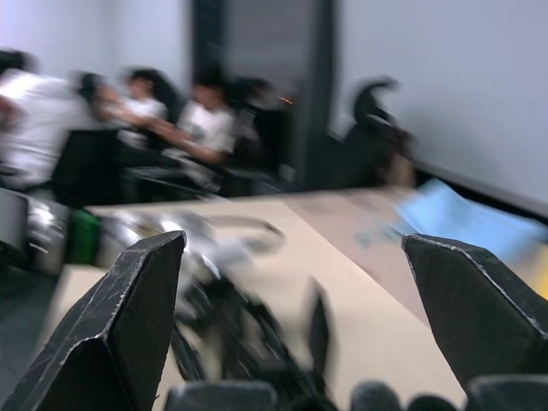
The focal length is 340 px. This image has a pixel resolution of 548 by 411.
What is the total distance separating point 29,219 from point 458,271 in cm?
32.3

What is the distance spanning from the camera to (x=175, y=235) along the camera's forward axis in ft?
0.327

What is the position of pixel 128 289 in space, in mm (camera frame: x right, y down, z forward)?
(-29, 17, 65)

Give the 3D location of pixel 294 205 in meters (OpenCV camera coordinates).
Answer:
(0.039, 0.000, 0.771)

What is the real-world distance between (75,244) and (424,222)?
1.831ft

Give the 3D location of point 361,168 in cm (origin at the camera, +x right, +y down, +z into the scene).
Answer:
(21.9, -9.6, 87.3)

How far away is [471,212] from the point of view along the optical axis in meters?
0.659

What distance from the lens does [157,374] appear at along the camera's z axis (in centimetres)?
7.6

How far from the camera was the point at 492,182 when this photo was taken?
0.881 metres

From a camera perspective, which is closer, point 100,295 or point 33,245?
point 100,295

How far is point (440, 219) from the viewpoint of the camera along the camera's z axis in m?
0.621

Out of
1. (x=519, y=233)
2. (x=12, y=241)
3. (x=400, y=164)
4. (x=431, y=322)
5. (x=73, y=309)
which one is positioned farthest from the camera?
(x=400, y=164)

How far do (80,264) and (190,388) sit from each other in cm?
29.2

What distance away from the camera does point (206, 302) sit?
0.897 feet

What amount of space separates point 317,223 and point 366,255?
0.149 m

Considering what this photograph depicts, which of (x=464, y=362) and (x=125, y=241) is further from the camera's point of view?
(x=125, y=241)

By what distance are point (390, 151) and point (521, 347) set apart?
89.6 cm

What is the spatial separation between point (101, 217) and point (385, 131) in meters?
0.758

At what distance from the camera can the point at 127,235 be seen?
0.305 meters

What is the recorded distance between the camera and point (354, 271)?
0.495m

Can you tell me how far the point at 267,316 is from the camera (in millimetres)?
292

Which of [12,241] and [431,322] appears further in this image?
[12,241]

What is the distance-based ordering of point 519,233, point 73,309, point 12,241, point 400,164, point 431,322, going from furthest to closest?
point 400,164, point 519,233, point 12,241, point 431,322, point 73,309
